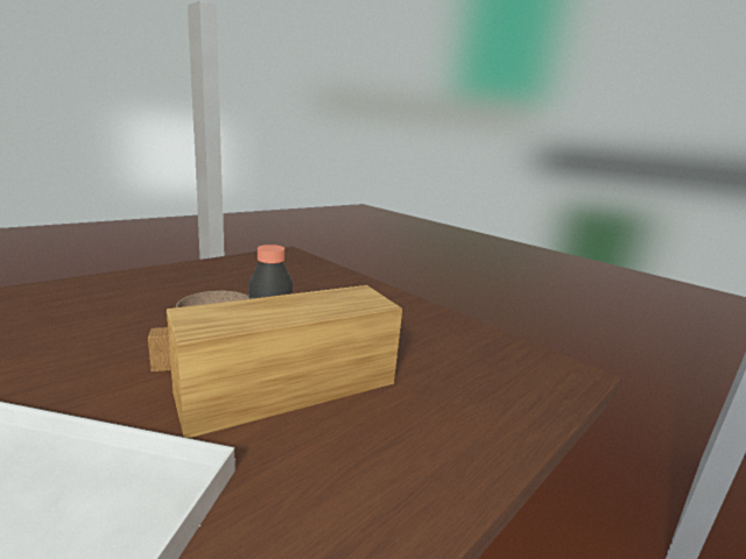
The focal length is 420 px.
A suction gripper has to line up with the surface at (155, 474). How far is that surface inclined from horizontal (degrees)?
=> 0
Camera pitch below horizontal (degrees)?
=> 19
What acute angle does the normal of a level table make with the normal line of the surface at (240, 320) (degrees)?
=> 0
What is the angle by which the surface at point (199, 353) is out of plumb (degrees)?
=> 0
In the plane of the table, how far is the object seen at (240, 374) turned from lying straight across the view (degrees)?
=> 31
